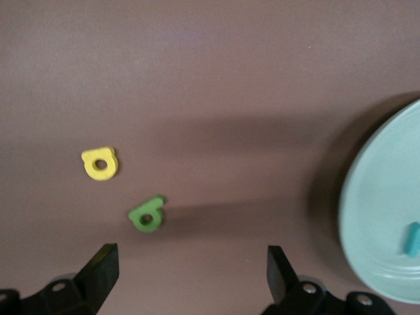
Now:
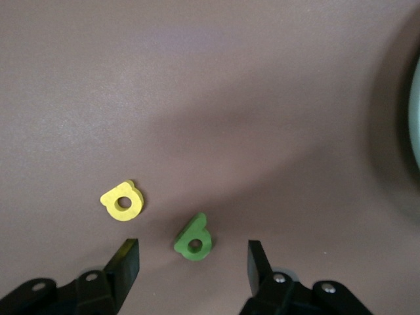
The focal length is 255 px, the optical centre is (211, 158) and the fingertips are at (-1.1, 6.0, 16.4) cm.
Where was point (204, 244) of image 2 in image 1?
[154, 220]
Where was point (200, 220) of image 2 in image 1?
[158, 200]
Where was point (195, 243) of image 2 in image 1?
[147, 217]
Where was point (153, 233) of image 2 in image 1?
[116, 198]
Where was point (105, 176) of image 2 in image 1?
[93, 137]
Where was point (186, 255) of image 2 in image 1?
[136, 224]
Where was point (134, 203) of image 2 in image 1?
[109, 168]
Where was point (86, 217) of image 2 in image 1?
[65, 165]
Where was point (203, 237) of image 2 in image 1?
[155, 215]
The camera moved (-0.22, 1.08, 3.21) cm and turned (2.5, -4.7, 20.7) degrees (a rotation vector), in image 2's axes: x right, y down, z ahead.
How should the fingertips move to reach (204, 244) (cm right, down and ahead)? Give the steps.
In image 1: (154, 220)
Lens distortion: small
Without the rotation = (154, 220) rotated by (-2.5, 4.7, -20.7) degrees = (202, 243)
Disparity in x = 202 − 204 = -2 px, too small to triangulate
Estimated depth ≈ 18.4 cm
Right of the camera = (x − centre x) × depth ÷ focal length = (204 − 211) × 18.4 ÷ 255 = -0.5 cm
Down from the camera = (y − centre y) × depth ÷ focal length = (244 − 158) × 18.4 ÷ 255 = 6.2 cm
Offset = (right, down, depth) − fingertips = (-0.5, 6.2, 18.4) − (-1.1, 6.0, 16.4) = (0.6, 0.2, 2.0) cm
Between the fingers? no
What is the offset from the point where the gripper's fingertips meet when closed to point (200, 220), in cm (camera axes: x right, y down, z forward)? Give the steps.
In image 1: (158, 200)
Lens distortion: small
Without the rotation = (158, 200) rotated by (-2.5, 4.7, -20.7) degrees = (199, 223)
Disparity in y = 223 − 220 = 3 px, too small to triangulate
Estimated depth ≈ 18.0 cm
Right of the camera = (x − centre x) × depth ÷ focal length = (200 − 211) × 18.0 ÷ 255 = -0.8 cm
Down from the camera = (y − centre y) × depth ÷ focal length = (220 − 158) × 18.0 ÷ 255 = 4.4 cm
Offset = (right, down, depth) − fingertips = (-0.8, 4.4, 18.0) − (-1.1, 6.0, 16.4) = (0.3, -1.6, 1.6) cm
Between the fingers? no
